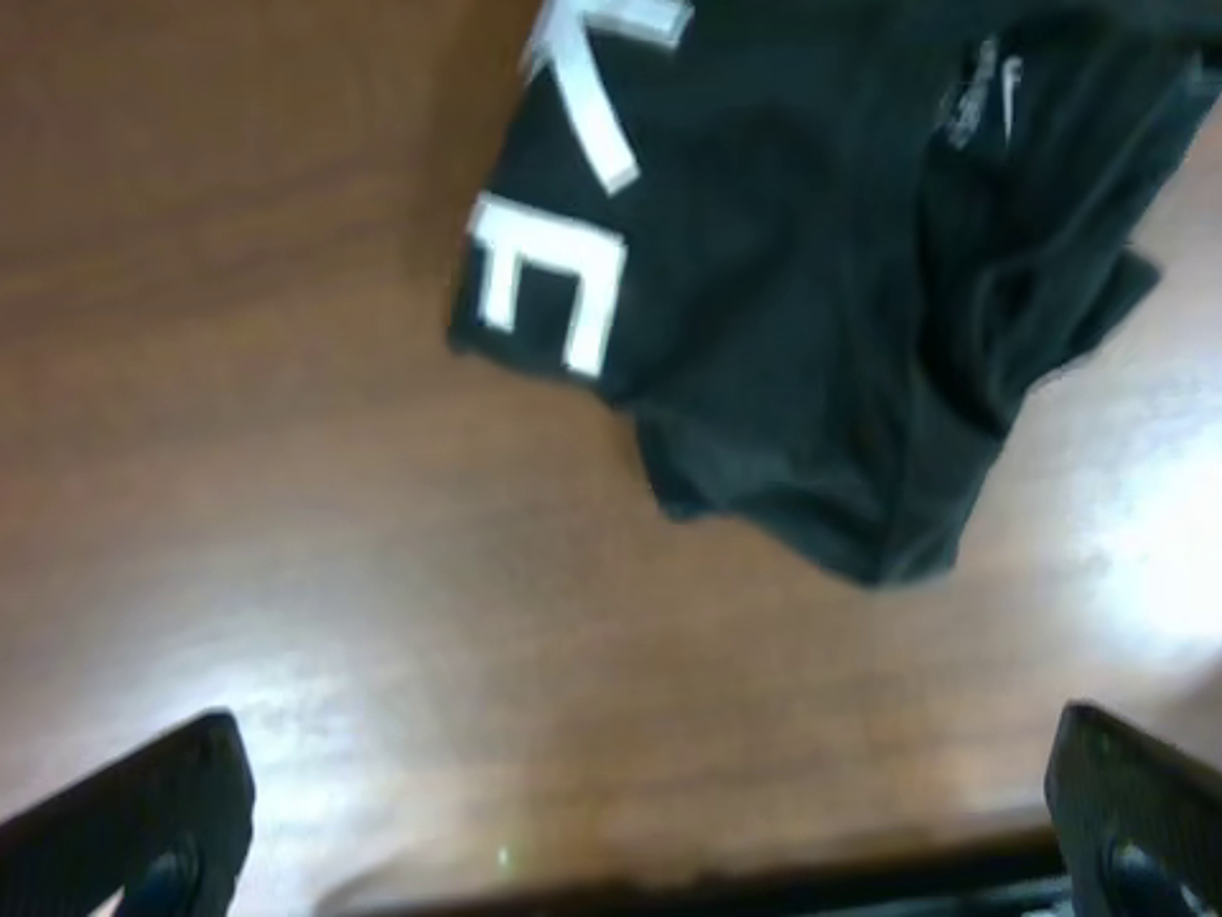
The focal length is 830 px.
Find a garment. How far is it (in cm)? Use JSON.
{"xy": [798, 250], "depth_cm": 25.5}
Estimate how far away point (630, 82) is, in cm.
24.2
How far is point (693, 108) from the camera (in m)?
0.243
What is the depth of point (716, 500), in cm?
29.2
